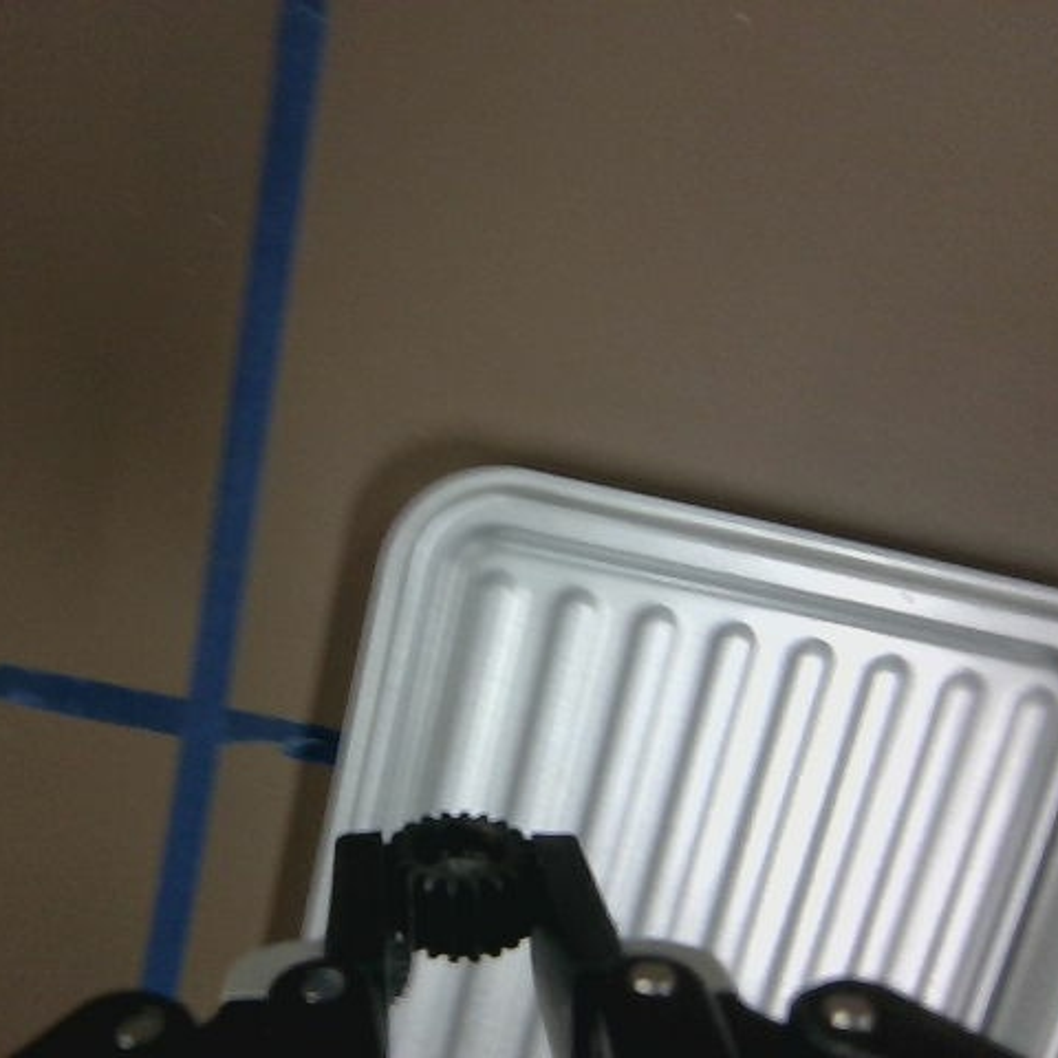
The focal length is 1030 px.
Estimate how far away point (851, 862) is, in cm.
26.5
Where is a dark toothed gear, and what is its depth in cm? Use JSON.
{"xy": [461, 865], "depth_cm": 14.6}
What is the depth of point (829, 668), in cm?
25.5
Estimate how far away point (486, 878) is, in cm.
14.4
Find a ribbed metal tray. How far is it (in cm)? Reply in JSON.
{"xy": [801, 739], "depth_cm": 25.8}
